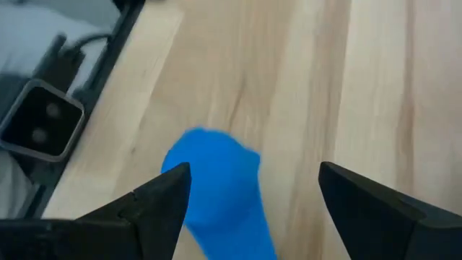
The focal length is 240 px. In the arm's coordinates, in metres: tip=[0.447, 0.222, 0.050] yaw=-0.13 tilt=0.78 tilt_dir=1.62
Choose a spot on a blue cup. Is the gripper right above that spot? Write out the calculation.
Blue cup: at (216, 191)
Spot straight below the gripper: (259, 185)
Offset right in the image ~ -0.024 m
Offset up in the image ~ -0.005 m
Image right, in the arm's axes = (cos(yaw), sin(yaw)) = (cos(-0.13), sin(-0.13)) = (0.992, -0.130)
Image up, in the arm's axes = (-sin(yaw), cos(yaw)) = (0.130, 0.992)
Move = offset right * image right + offset up * image up = -0.024 * (0.992, -0.130) + (-0.005) * (0.130, 0.992) = (-0.024, -0.002) m
New position = tip + move = (0.447, 0.222) + (-0.024, -0.002) = (0.423, 0.220) m
Length of the move = sqrt((-0.024)**2 + (-0.002)**2) = 0.024 m
Lined up (within 0.02 m)? 0.024 >= 0.02, so no
